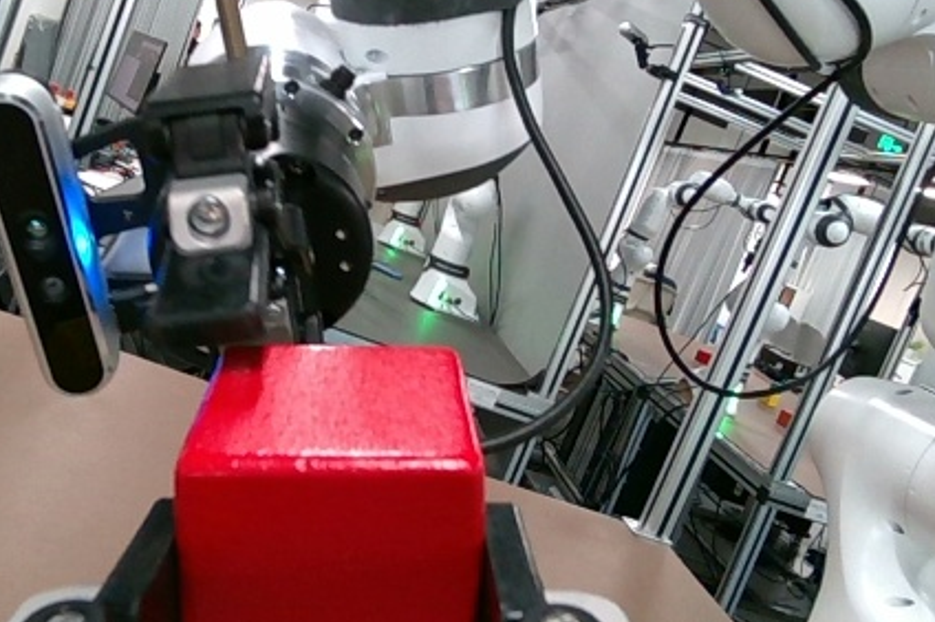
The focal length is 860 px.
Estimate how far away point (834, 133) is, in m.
1.419
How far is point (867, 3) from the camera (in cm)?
45.3
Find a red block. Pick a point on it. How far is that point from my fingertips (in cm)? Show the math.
Where the fingertips would meet: pixel (334, 546), depth ≈ 16.4 cm
Red block: pixel (329, 468), depth ≈ 13.2 cm
Forward = object depth - fingertip depth = 13.2 - 16.4 = -3.2 cm
Right of the fingertips ≈ 0.1 cm
Down from the fingertips ≈ -2.4 cm
Distance = √(forward² + right² + down²) = √((-3.2)² + 0.1² + (-2.4)²) = 4.0 cm
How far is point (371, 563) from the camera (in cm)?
13.5
